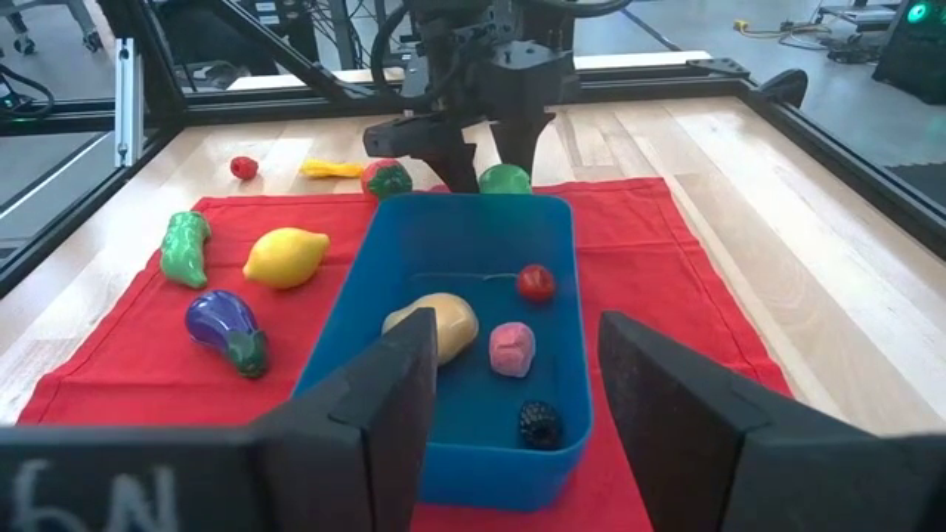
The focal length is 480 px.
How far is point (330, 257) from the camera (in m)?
0.381
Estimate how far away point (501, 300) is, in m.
0.336
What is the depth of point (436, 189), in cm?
45.9
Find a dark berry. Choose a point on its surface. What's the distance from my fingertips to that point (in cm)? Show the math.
Where the fingertips would meet: pixel (518, 345), depth ≈ 10.9 cm
Dark berry: pixel (540, 423), depth ≈ 24.3 cm
Ahead = object depth - fingertip depth = 24.3 - 10.9 = 13.4 cm
Right of the fingertips ≈ 2.4 cm
Down from the fingertips ≈ 6.3 cm
Distance = sqrt(ahead^2 + right^2 + down^2) = sqrt(13.4^2 + 2.4^2 + 6.3^2) = 15.0 cm
